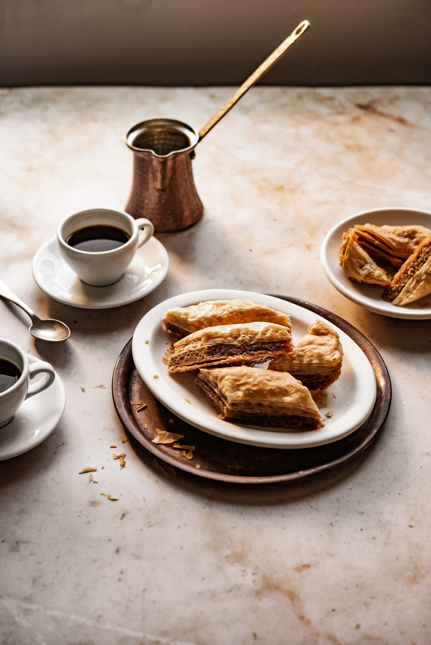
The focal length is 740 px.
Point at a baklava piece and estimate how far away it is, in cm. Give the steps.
Position in the image: (220, 315)
Edge pixels: (162, 319), (286, 314)
Apparent span = √((286 - 162)² + (319 - 314)²) = 124 px
Physical span ≈ 10.4 cm
Distance = focal length · physical span / apparent span = 740 · 10.4 / 124 = 62.1 cm
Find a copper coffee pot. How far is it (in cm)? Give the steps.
Position in the image: (175, 157)
Edge pixels: (134, 217), (305, 20)
Apparent span = √((305 - 134)² + (217 - 20)²) = 261 px
Physical span ≈ 26.5 cm
Distance = focal length · physical span / apparent span = 740 · 26.5 / 261 = 75.1 cm
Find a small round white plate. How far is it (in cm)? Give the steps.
Position in the image: (201, 411)
Edge pixels: (132, 351), (372, 405)
Apparent span = √((372 - 132)² + (405 - 351)²) = 246 px
Physical span ≈ 19.6 cm
Distance = focal length · physical span / apparent span = 740 · 19.6 / 246 = 59.0 cm
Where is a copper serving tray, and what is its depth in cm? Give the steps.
Position in the image: (240, 454)
Edge pixels: (126, 429), (384, 421)
Apparent span = √((384 - 126)² + (429 - 421)²) = 258 px
Physical span ≈ 19.7 cm
Distance = focal length · physical span / apparent span = 740 · 19.7 / 258 = 56.5 cm
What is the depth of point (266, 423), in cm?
56.8
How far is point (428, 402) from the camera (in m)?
0.622
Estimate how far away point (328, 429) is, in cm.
56.1
